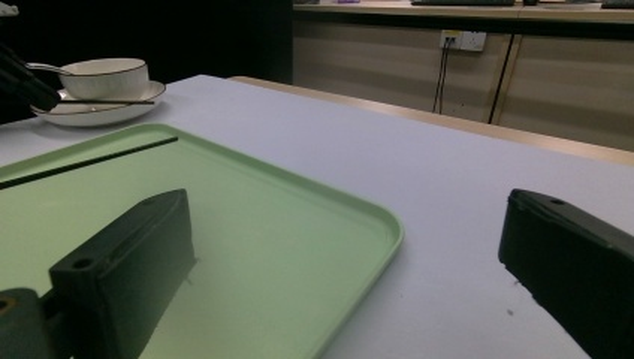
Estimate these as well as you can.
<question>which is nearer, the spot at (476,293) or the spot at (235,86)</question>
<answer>the spot at (476,293)</answer>
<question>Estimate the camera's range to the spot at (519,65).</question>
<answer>1342 millimetres</answer>
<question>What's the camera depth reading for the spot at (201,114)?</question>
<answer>491 millimetres</answer>
